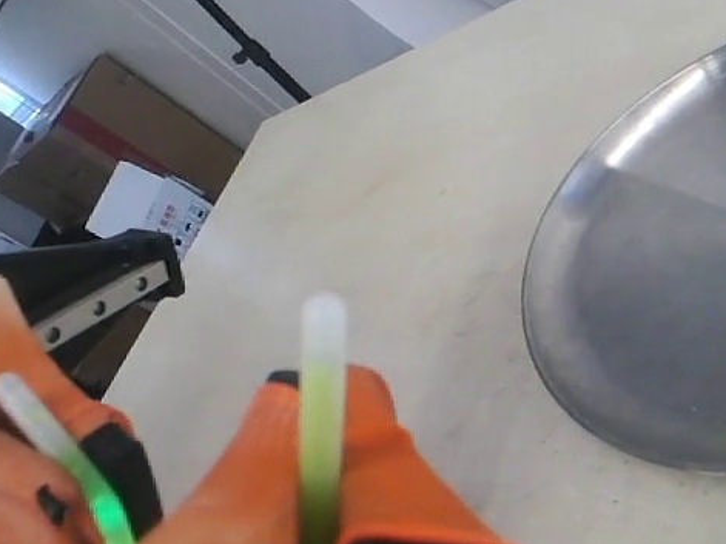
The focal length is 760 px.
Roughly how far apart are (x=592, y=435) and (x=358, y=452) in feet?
1.052

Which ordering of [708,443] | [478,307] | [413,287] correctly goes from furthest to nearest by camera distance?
1. [413,287]
2. [478,307]
3. [708,443]

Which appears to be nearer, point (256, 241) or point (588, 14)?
point (588, 14)

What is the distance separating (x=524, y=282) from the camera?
0.456m

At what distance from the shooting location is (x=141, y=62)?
1842 millimetres

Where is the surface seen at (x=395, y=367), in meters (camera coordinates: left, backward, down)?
(-0.022, -0.530, 0.065)

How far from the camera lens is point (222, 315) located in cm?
80.6

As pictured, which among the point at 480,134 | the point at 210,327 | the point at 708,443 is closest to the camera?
the point at 708,443

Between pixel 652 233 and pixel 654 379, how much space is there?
3.57 inches

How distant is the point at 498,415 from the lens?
436mm

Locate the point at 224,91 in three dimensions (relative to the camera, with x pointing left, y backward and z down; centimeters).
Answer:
(33.7, -181.1, -43.9)

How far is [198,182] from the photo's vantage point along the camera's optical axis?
195.4cm

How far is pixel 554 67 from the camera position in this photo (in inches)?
23.68

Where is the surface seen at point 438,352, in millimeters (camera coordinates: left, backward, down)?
(-49, -505, 52)

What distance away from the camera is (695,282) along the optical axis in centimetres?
39.0

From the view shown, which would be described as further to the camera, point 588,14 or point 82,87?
point 82,87

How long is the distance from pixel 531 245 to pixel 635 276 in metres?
0.090

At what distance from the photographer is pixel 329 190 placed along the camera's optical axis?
787 millimetres

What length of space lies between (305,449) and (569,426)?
33.6 centimetres

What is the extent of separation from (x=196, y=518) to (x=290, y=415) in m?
0.024

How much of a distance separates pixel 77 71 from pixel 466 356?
71.54 inches

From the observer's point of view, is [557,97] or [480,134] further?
[480,134]

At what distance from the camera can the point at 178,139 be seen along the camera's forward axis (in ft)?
6.427
